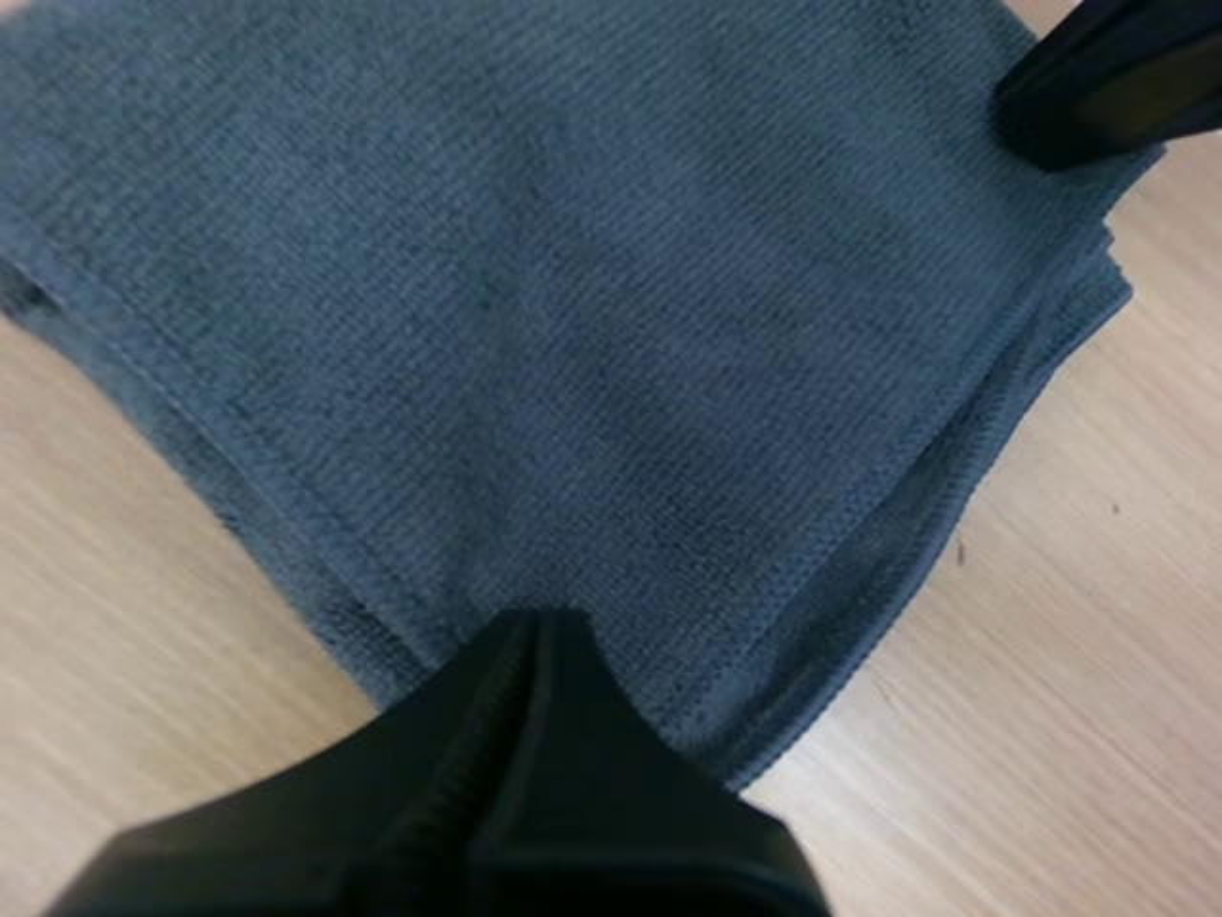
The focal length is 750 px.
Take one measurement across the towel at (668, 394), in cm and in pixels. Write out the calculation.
True size ~ 18.4 cm
Edge pixels: (107, 394), (1037, 394)
Apparent size = 1037 - 107 = 930 px
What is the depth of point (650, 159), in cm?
13.9
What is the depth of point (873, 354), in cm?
14.1
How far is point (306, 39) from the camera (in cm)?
12.5
